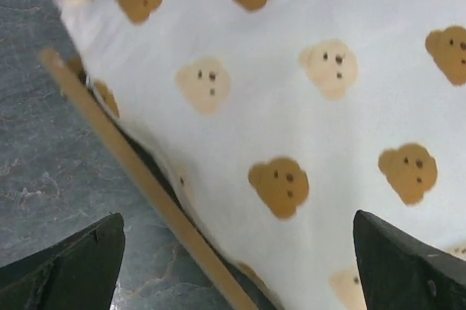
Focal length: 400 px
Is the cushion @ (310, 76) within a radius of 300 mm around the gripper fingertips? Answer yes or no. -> Yes.
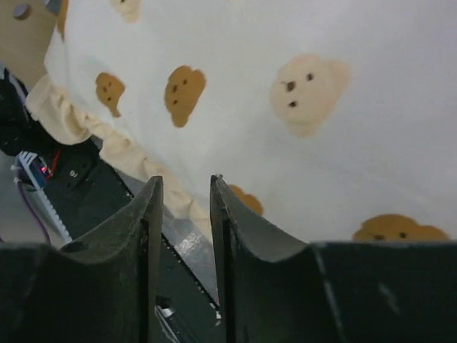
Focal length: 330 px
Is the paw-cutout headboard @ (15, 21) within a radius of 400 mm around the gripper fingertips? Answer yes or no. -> Yes.
